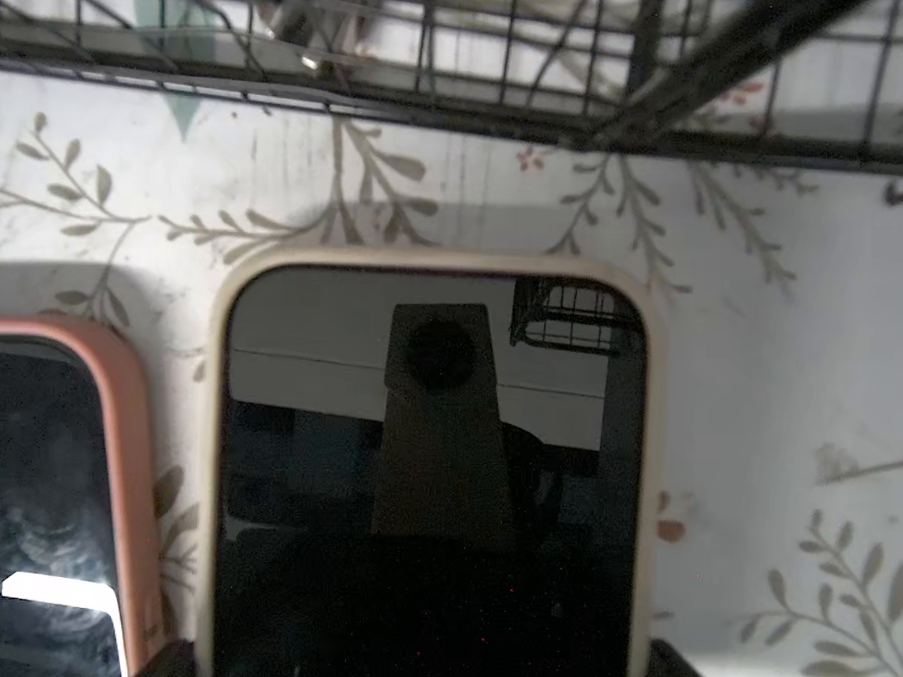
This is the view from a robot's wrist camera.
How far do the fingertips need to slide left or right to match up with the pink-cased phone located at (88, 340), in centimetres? left 5.9
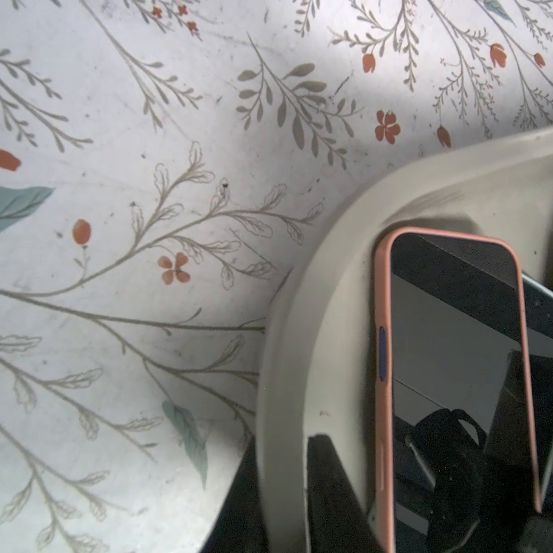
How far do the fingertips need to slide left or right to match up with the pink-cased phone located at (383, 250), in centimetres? right 4.1
